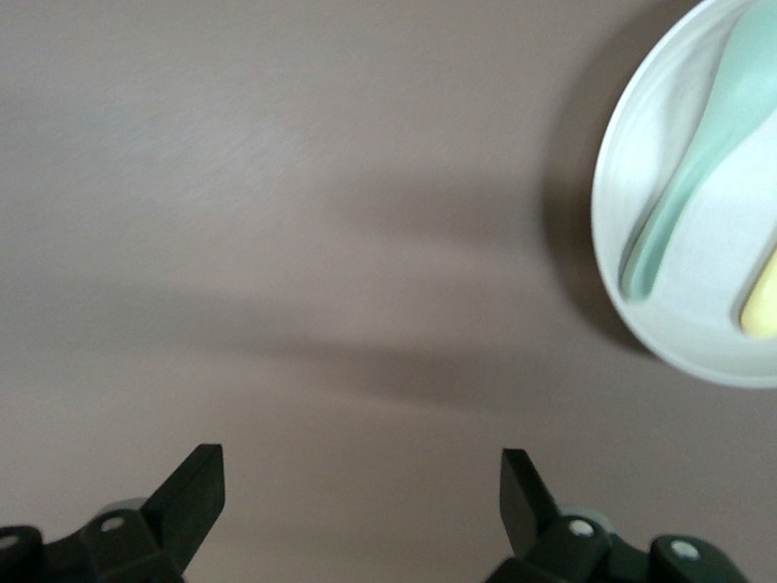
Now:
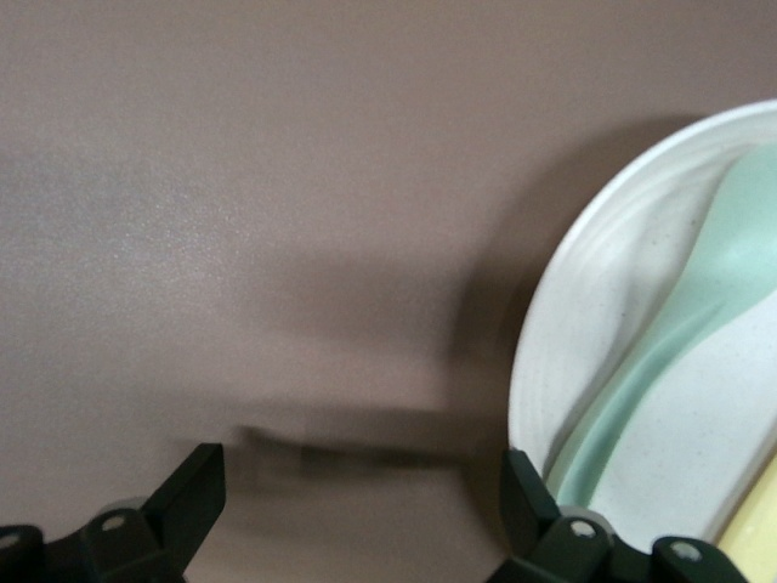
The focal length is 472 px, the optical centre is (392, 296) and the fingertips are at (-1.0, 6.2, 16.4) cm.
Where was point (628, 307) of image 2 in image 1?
[666, 148]
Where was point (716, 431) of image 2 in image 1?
[740, 224]
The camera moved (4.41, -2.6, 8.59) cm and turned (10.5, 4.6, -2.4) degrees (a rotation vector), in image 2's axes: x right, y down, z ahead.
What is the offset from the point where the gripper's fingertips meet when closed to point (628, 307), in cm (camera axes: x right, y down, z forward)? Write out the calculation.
Match in image 1: (666, 148)
Lens distortion: small
With the camera's turn undone = (666, 148) rotated by (-10.5, -4.6, 2.4) degrees = (612, 253)
Parallax in y = 253 - 307 = -54 px
Pixels from centre = 253 - 296 = -43 px
Depth = (focal length × move down - pixels from centre × move ahead) / parallax = (472 × (-2.6) - (-43) × 8.59) / (-54) = (-1227.2 - (-369.37)) / (-54) = -857.83 / (-54) = 15.9 cm
Right of the camera = (x - centre x) × depth / focal length = (628 - 392) × 15.9 / 472 = 8.0 cm
Down from the camera = (y - centre y) × depth / focal length = (307 - 296) × 15.9 / 472 = 0.4 cm
From the fingertips = (right, down, depth) - fingertips = (8.0, 0.4, 15.9) - (-1.0, 6.2, 16.4) = (9.0, -5.8, -0.5) cm
If I closed now, would that point be between the fingertips? no
